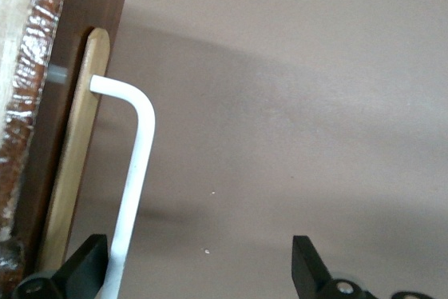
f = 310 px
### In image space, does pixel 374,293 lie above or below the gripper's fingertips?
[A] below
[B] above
[A]

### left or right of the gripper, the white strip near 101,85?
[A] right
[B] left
[B]

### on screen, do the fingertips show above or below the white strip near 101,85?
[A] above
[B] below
[B]

